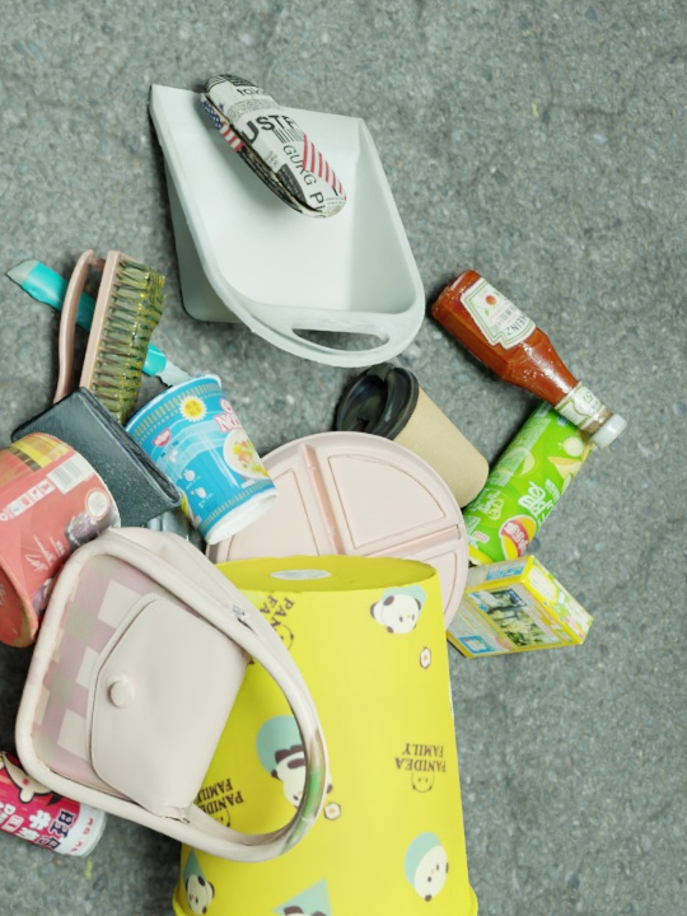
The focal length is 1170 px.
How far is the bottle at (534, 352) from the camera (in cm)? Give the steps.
Edges: (447, 286), (614, 439)
Actual size parallel to the image plane: about 21.0 cm
Apparent size = sqrt((614 - 447)^2 + (439 - 286)^2) = 226 px
Depth = focal length * actual size / apparent size = 1170 * 21.0 / 226 = 108.7 cm
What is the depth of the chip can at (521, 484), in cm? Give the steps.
Edges: (568, 420), (472, 564)
Actual size parallel to the image plane: about 16.4 cm
Apparent size = sqrt((568 - 472)^2 + (564 - 420)^2) = 173 px
Depth = focal length * actual size / apparent size = 1170 * 16.4 / 173 = 110.9 cm
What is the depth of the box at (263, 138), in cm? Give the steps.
Edges: (212, 77), (337, 214)
Actual size parallel to the image plane: about 15.6 cm
Apparent size = sqrt((337 - 212)^2 + (214 - 77)^2) = 185 px
Depth = focal length * actual size / apparent size = 1170 * 15.6 / 185 = 98.7 cm
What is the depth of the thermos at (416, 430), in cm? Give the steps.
Edges: (344, 390), (487, 477)
Actual size parallel to the image plane: about 15.1 cm
Apparent size = sqrt((487 - 344)^2 + (477 - 390)^2) = 167 px
Depth = focal length * actual size / apparent size = 1170 * 15.1 / 167 = 105.8 cm
